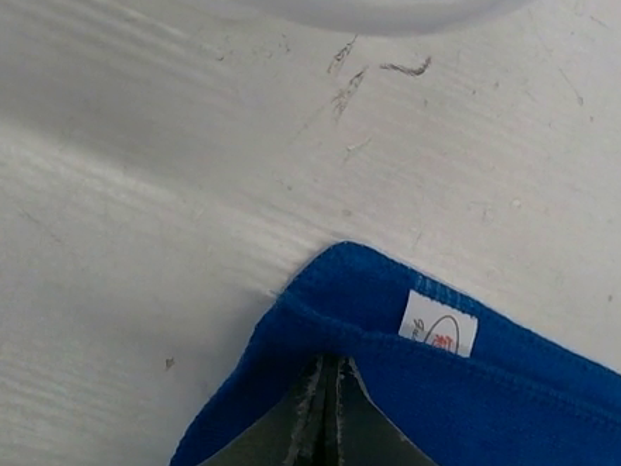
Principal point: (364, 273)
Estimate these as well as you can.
What is the camera-relative position of the white label, in cm, with the axes x right, y up, z backward?
2.3, -1.6, -16.6
